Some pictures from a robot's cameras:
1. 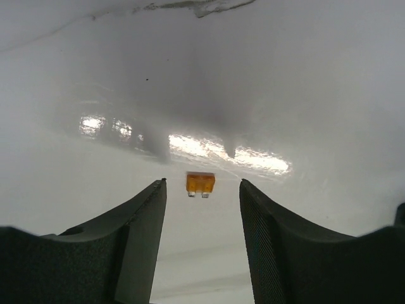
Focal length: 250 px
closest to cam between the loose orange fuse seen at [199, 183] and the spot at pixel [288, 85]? the spot at pixel [288, 85]
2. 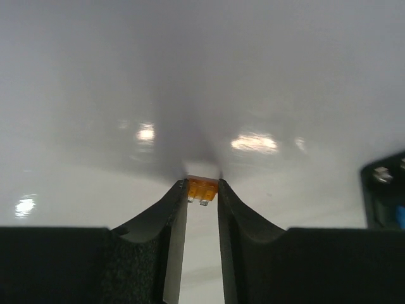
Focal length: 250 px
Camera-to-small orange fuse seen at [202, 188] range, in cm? 14.9 cm
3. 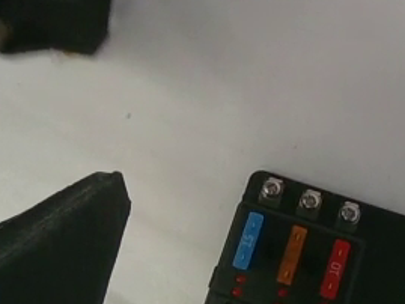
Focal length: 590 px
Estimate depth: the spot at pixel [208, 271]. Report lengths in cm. 22.6 cm
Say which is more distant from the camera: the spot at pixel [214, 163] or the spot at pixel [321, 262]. the spot at pixel [214, 163]
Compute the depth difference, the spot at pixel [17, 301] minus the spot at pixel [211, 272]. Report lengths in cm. -12.7 cm
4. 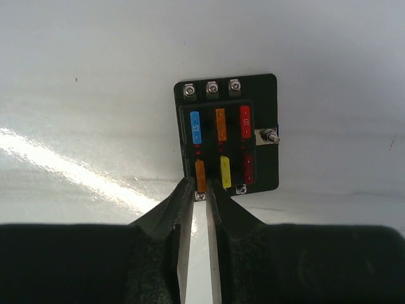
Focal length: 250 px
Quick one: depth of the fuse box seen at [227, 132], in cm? 15.7 cm
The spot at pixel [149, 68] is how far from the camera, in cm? 15.9 cm
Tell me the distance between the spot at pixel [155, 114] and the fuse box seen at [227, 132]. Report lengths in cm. 4.9 cm
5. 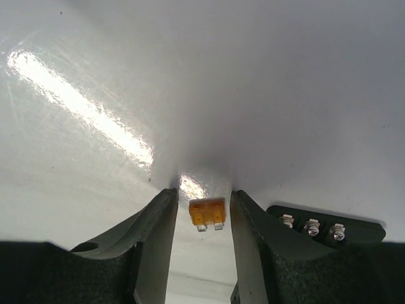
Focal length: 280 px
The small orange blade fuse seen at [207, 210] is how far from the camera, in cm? 14.7 cm
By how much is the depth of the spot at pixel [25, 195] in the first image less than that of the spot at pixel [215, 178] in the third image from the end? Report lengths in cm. 6.1 cm
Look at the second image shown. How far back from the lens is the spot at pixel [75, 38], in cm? 10.5 cm
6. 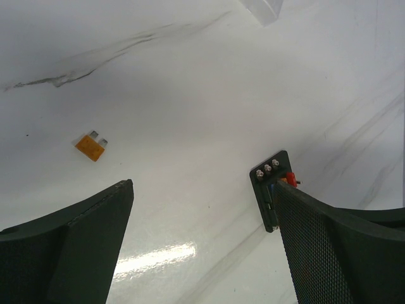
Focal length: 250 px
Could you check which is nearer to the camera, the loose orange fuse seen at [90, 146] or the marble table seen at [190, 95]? the loose orange fuse
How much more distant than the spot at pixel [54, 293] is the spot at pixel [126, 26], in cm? 12.6 cm
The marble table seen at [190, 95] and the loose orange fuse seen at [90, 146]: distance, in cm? 10.5 cm
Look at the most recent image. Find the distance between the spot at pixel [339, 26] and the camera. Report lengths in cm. 40.3 cm
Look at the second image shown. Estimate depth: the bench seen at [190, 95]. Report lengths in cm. 12.1 cm
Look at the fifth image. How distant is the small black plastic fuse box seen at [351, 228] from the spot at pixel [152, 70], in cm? 13.0 cm
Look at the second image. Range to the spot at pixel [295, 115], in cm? 12.9 cm
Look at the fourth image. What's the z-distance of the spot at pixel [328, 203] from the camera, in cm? 20.0 cm
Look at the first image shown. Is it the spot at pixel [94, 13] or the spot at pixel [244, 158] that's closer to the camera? the spot at pixel [94, 13]
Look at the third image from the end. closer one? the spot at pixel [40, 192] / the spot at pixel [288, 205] the spot at pixel [40, 192]
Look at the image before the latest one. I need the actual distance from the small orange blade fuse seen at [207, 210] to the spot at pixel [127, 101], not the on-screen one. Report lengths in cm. 6.7 cm
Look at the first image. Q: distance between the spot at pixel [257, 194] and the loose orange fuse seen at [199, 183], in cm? 6.2 cm
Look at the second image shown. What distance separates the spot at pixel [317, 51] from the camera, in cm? 11.1 cm
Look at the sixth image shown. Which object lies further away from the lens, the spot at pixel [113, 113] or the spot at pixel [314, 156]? the spot at pixel [314, 156]
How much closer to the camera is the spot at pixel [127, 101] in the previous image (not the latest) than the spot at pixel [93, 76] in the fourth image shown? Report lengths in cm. 3.0 cm
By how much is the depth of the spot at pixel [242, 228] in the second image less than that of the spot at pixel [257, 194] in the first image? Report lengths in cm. 3.9 cm
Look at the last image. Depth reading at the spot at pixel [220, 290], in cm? 27.0 cm
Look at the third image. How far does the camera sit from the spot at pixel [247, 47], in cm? 24.2 cm
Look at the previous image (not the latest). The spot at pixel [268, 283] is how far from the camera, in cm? 6.1 cm
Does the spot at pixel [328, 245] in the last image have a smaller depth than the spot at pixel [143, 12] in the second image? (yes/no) yes
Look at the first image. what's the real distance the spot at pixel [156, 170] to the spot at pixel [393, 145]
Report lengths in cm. 15.8 cm
